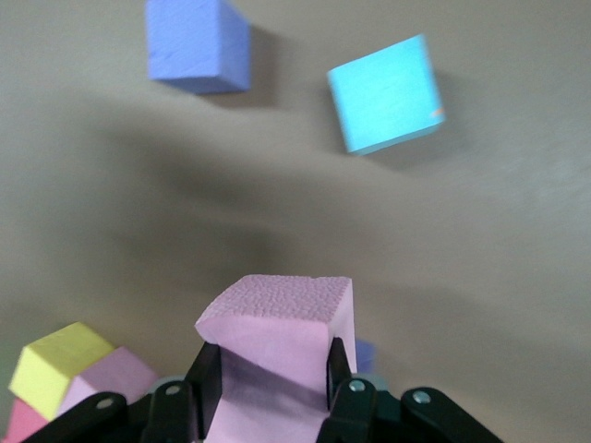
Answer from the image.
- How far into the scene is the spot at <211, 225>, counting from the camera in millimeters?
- Somewhere near 348 millimeters.
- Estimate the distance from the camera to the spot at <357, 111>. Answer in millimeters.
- Around 242 millimeters.
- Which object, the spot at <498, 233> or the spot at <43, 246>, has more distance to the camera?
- The spot at <43, 246> is the farther one.
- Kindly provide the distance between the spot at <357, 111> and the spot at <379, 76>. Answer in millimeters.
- ~26 millimeters
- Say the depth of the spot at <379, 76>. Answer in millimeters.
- The spot at <379, 76> sits about 236 millimeters away.
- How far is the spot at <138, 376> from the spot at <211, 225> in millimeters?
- approx 180 millimeters
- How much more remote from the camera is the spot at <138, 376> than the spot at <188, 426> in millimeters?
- About 282 millimeters.
